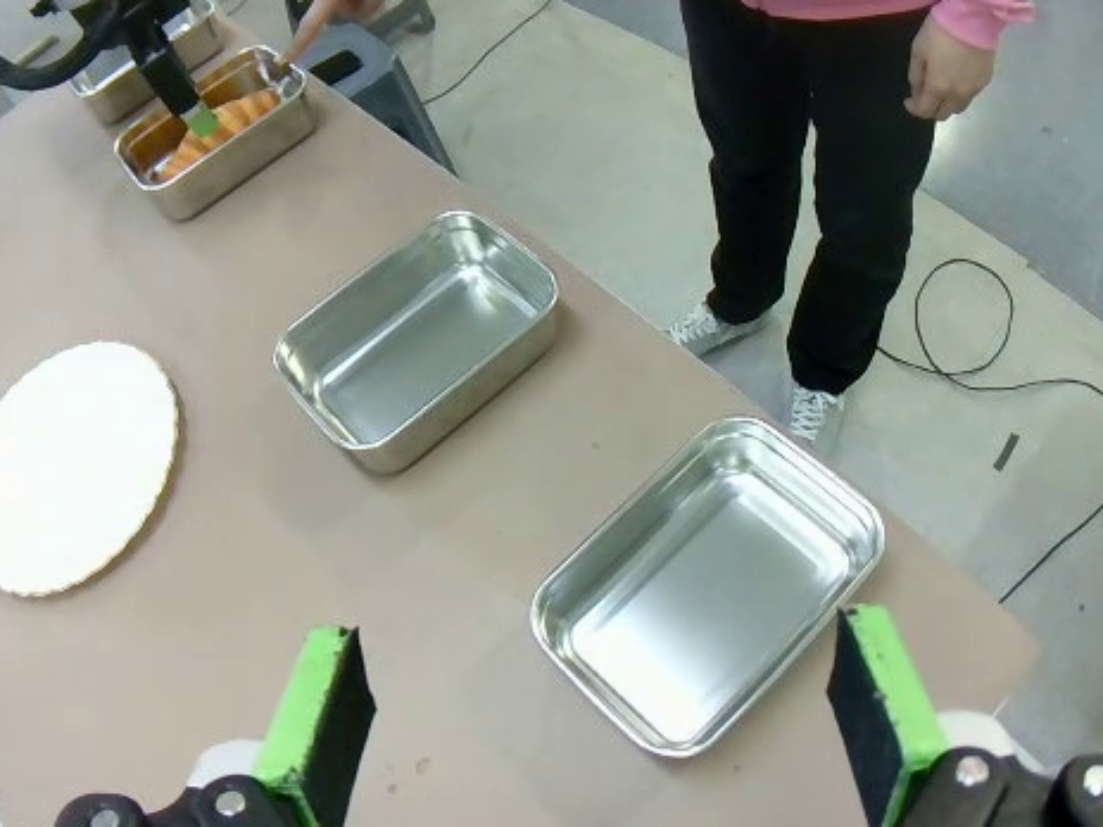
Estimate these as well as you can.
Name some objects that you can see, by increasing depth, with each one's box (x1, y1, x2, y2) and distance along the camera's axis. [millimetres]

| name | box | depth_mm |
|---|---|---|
| shallow metal tray | [530, 418, 884, 758] | 504 |
| shallow metal tray | [273, 212, 559, 473] | 621 |
| shallow metal tray | [114, 48, 316, 221] | 768 |
| gray plastic stool | [302, 24, 454, 171] | 1590 |

